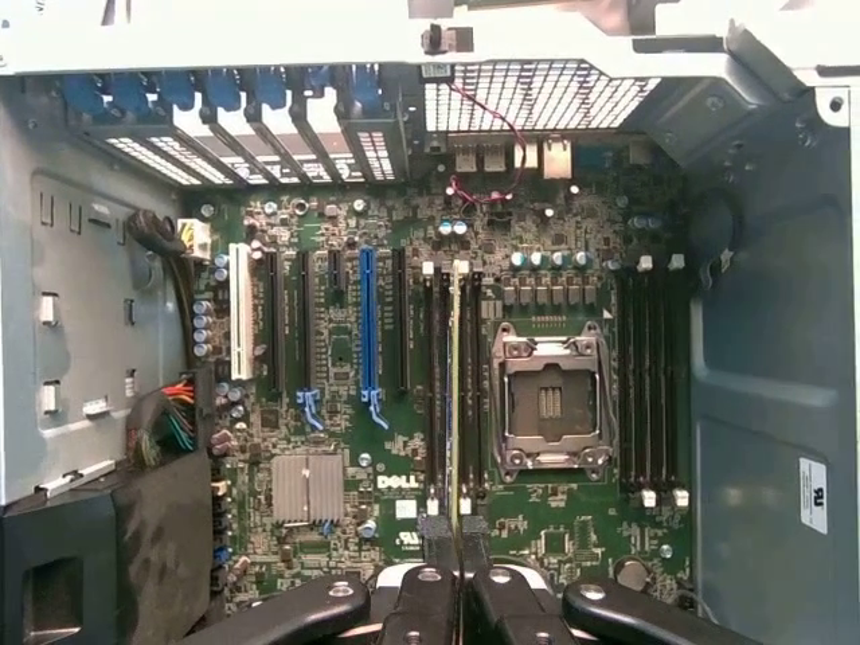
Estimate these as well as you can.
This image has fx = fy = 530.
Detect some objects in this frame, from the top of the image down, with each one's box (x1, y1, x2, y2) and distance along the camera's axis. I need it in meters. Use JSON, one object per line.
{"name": "metal computer case", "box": [0, 15, 860, 644], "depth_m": 0.228}
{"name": "green computer motherboard", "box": [188, 144, 692, 607], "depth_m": 0.329}
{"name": "silver CPU socket", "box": [492, 322, 614, 481], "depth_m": 0.340}

